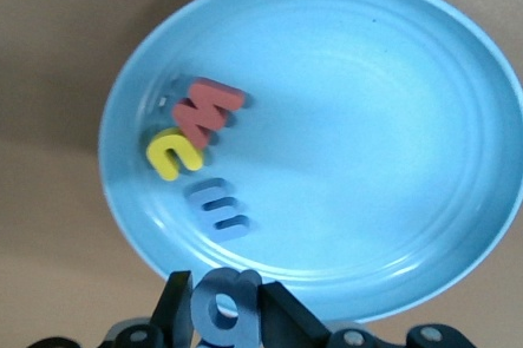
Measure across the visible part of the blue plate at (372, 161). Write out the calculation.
Actual span ≈ 18.9 cm
Opposite edges: (116, 83), (522, 194)
Span in pixels = sqrt((522 - 116)^2 + (194 - 83)^2) = 421 px
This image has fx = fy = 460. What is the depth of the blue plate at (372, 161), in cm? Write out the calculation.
Depth = focal length * actual span / span in pixels = 460 * 18.9 / 421 = 20.7 cm
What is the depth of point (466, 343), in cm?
10.3
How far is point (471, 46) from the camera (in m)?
0.184
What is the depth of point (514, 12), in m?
0.193
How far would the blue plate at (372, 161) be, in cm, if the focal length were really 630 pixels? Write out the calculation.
Depth = focal length * actual span / span in pixels = 630 * 18.9 / 421 = 28.3 cm
